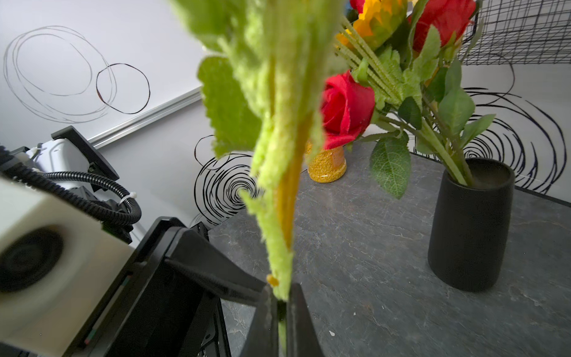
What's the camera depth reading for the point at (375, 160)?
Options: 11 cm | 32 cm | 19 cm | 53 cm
19 cm
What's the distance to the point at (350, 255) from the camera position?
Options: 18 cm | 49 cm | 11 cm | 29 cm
49 cm
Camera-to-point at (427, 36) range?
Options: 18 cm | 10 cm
18 cm
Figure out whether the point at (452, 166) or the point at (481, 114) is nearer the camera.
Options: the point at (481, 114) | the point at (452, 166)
the point at (452, 166)
